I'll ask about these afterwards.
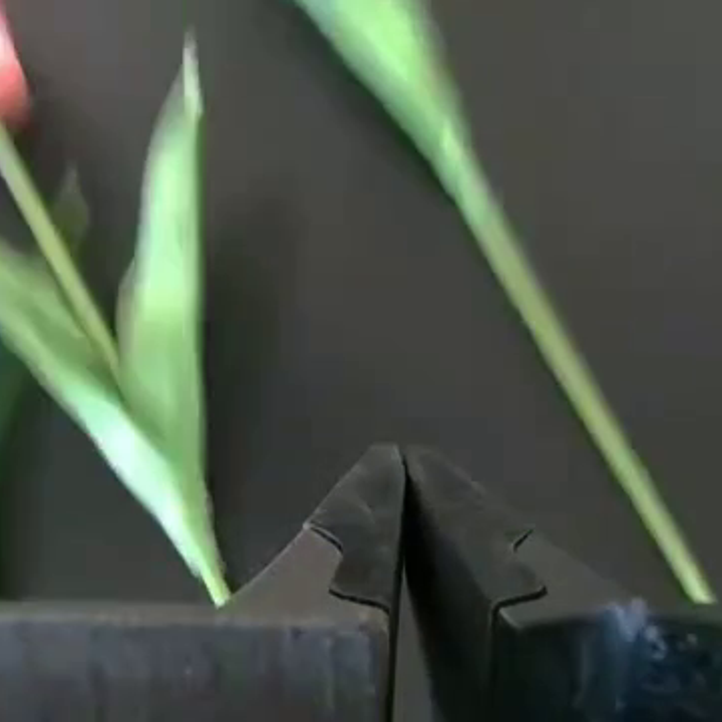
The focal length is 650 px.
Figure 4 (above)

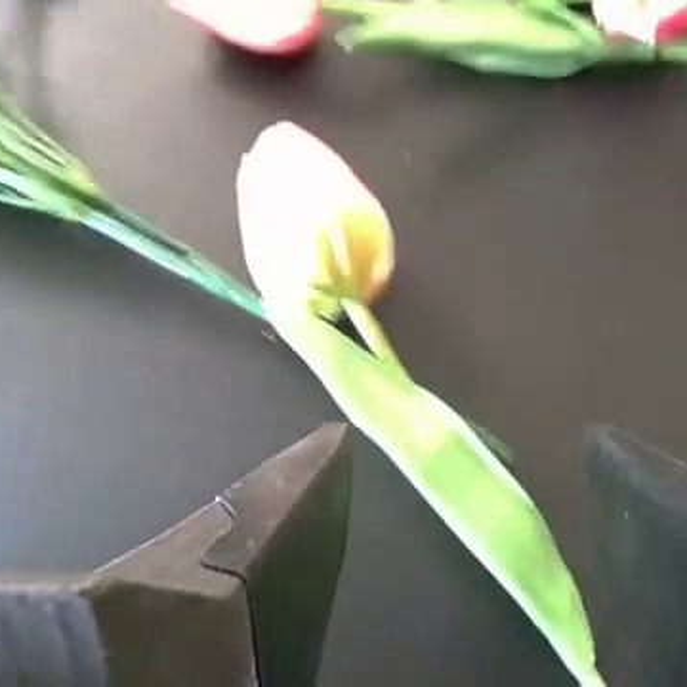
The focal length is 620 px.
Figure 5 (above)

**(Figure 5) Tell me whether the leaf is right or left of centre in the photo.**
right

